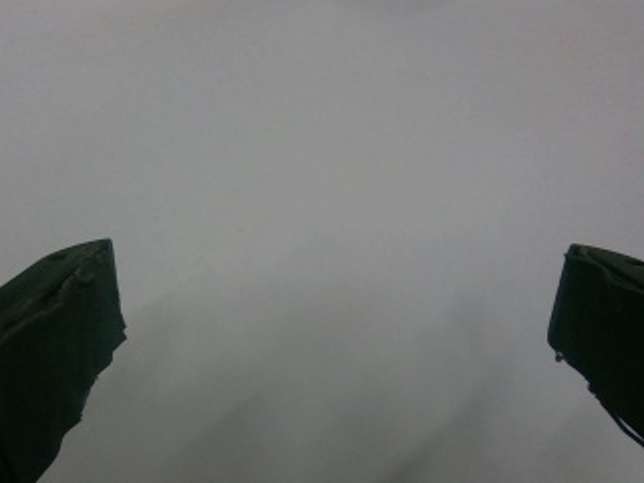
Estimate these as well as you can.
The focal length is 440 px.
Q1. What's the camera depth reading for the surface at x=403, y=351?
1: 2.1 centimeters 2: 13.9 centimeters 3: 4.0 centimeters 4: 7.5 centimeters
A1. 2: 13.9 centimeters

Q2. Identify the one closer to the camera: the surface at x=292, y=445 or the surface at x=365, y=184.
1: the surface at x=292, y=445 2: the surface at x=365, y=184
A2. 1: the surface at x=292, y=445

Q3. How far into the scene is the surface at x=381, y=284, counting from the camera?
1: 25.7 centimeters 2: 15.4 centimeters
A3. 2: 15.4 centimeters

